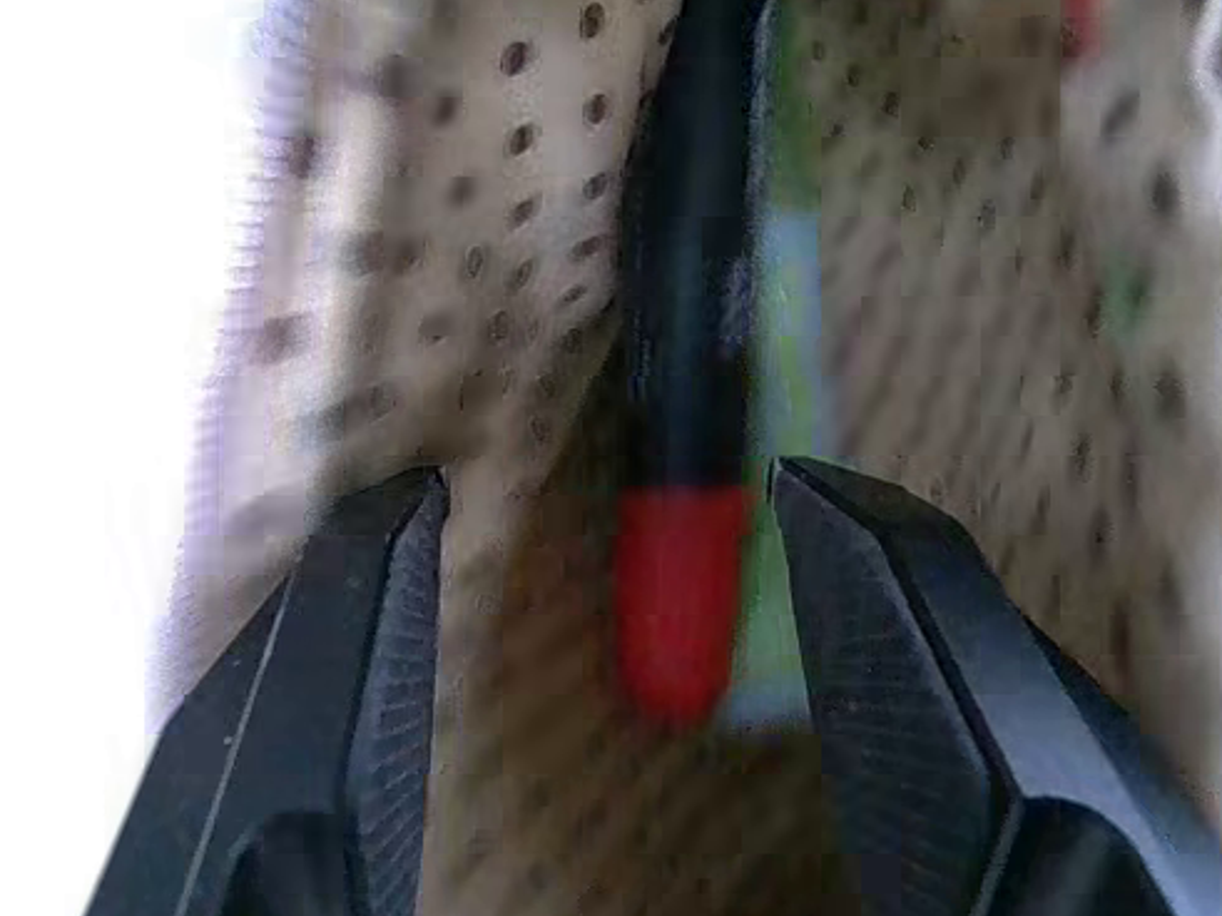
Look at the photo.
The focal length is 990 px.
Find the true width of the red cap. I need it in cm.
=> Roughly 1.6 cm
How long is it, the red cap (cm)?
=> Roughly 3.3 cm
